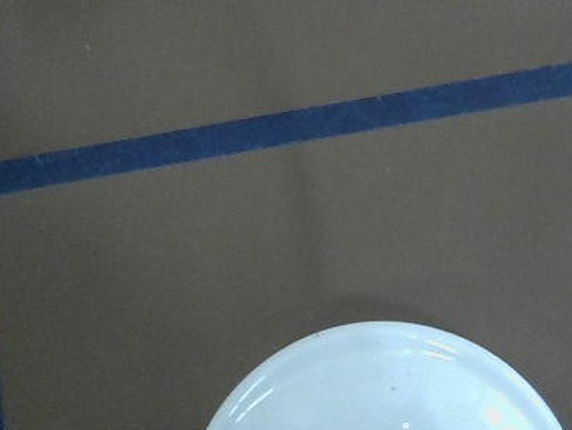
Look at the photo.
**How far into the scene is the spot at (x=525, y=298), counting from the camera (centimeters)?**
19.3 cm, roughly.

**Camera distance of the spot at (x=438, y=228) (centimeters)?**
About 19.6 cm.

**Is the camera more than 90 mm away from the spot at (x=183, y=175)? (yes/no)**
Yes

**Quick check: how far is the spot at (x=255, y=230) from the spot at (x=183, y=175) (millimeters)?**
I'd say 27 mm.

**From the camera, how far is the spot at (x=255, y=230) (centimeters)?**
Close to 20.1 cm.

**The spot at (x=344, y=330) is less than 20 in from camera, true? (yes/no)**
Yes

